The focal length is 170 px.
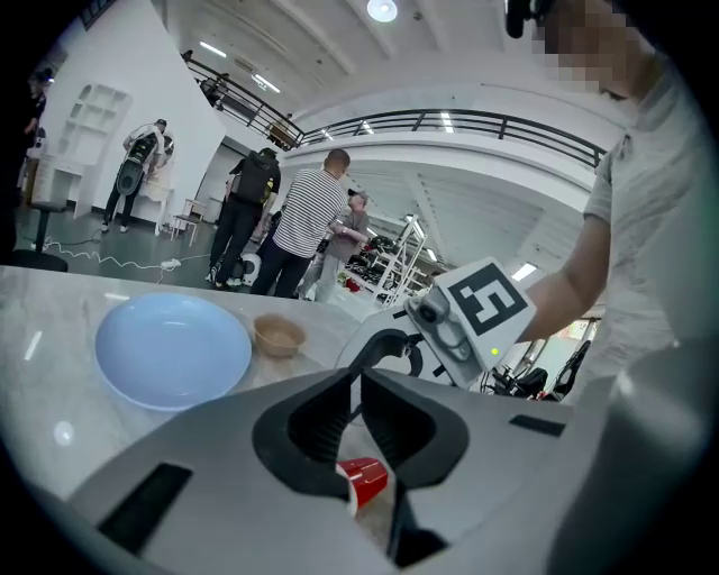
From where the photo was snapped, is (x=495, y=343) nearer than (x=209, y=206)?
Yes

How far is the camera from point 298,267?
1287mm

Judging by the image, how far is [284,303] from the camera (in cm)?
54.0

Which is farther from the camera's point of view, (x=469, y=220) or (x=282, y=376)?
(x=469, y=220)

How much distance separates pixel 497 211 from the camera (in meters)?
2.02

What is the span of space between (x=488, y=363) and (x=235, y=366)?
1.051ft

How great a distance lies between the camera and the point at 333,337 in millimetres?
499

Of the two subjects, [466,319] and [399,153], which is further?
[399,153]

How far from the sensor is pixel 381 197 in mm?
3999

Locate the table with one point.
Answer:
(56,359)

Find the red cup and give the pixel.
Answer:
(362, 481)

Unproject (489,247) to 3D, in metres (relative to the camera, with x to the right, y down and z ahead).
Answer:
(2.876, -0.812, 3.131)

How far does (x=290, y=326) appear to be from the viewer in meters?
0.38

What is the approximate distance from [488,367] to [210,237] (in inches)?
175.29

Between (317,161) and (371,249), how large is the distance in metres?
2.45

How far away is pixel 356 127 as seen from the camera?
289.5 centimetres

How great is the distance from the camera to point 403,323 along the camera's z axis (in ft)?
0.56

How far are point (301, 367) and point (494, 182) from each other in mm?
2206

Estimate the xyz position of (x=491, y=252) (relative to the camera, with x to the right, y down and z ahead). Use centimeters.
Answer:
(301.5, -73.5, 321.8)
